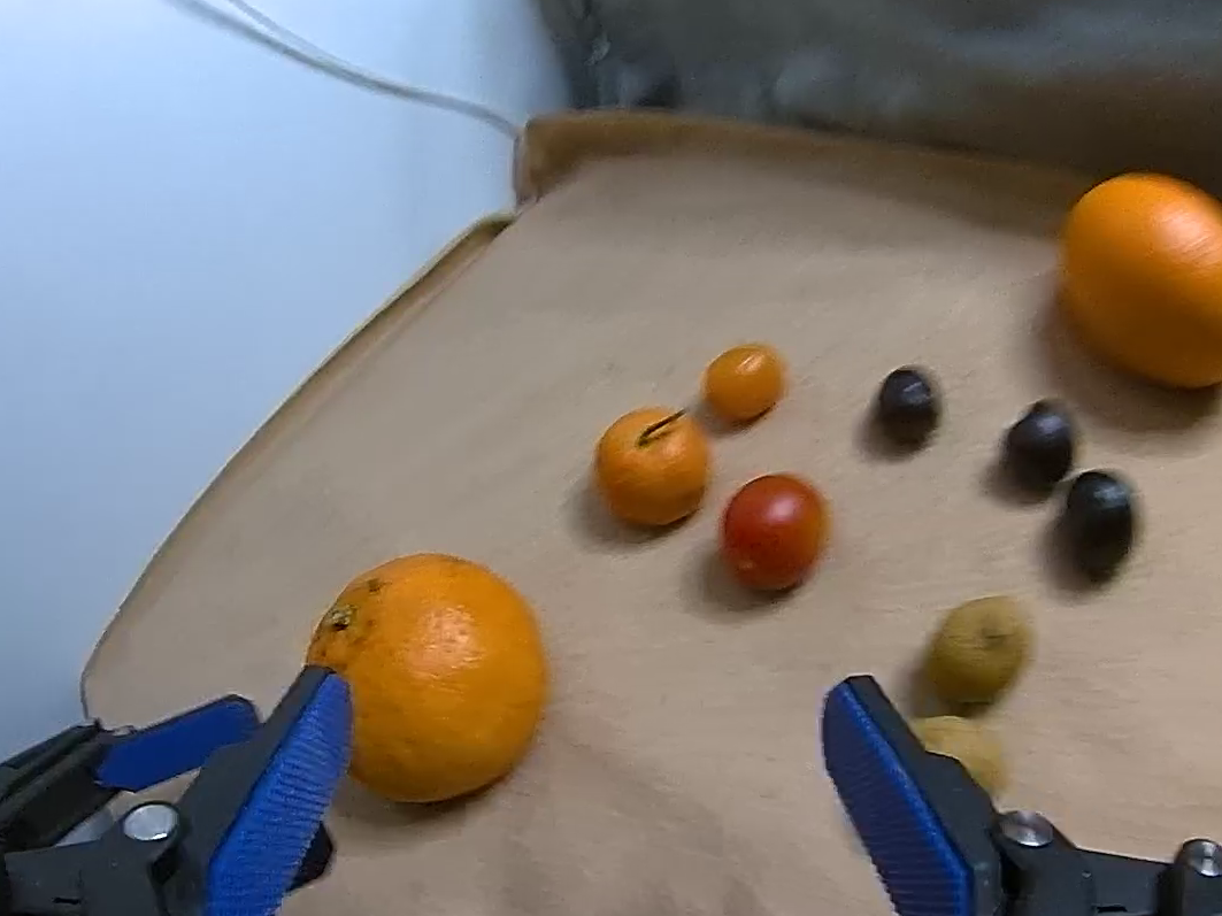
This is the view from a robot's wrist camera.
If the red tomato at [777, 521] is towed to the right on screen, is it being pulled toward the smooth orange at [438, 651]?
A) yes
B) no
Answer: B)
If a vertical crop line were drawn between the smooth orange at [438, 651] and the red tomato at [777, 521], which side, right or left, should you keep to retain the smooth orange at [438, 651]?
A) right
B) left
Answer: B)
